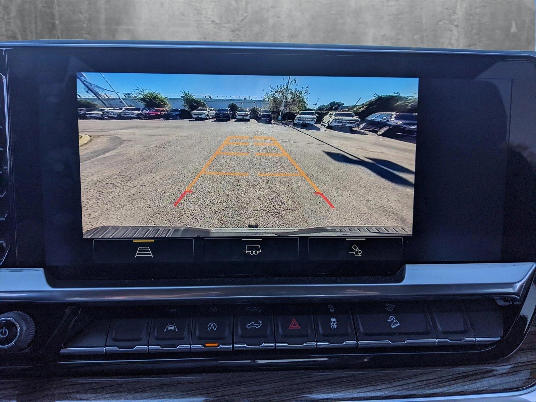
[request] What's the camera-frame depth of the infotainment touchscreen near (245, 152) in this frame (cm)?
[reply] ~31.0 cm.
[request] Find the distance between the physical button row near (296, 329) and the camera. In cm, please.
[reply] ~30.4 cm.
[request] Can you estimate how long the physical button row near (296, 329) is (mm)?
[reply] ~290 mm.
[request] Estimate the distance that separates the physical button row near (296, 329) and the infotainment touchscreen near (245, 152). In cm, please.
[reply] ~12.2 cm.
